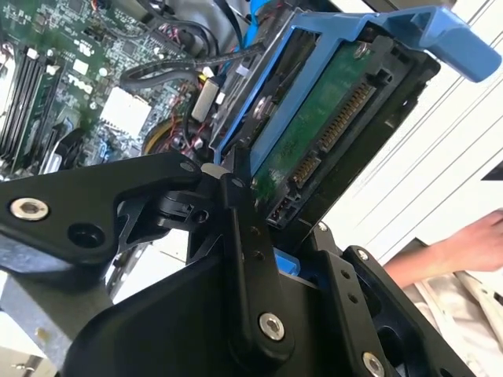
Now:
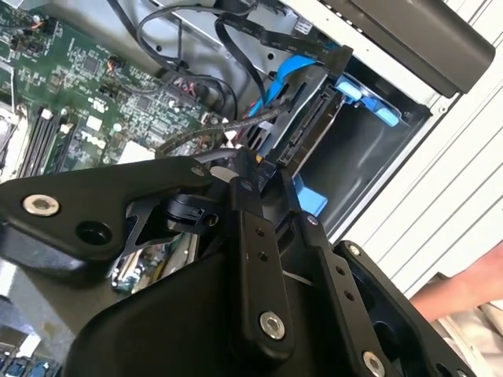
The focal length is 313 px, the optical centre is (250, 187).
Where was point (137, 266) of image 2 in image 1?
hidden
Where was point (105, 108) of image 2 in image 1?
[91, 52]
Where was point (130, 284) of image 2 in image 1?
hidden
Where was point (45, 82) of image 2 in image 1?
[31, 21]
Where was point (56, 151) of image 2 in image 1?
[42, 92]
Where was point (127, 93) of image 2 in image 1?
[112, 36]
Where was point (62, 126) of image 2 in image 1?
[48, 67]
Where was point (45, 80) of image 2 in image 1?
[30, 19]
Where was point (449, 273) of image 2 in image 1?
[432, 242]
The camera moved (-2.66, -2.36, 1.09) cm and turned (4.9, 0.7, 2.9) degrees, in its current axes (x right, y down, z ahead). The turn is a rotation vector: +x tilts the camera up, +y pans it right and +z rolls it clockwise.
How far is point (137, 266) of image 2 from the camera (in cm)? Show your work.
In image 1: hidden, so can't triangulate
Depth by eye ≈ 39.8 cm
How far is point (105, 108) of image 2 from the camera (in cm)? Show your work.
In image 1: (91, 52)
Lens distortion: small
With the camera's turn undone = (91, 52) rotated by (-4.9, -0.7, -2.9) degrees = (85, 90)
Parallax in x = 85 - 105 = -20 px
Pixels from centre = 85 - 250 = -165 px
Depth = (focal length · move right - pixels from centre · move ahead) / parallax = (313 · (-2.66) - (-165) · 1.09) / (-20) = (-832.58 - (-179.85)) / (-20) = -652.73 / (-20) = 32.6 cm
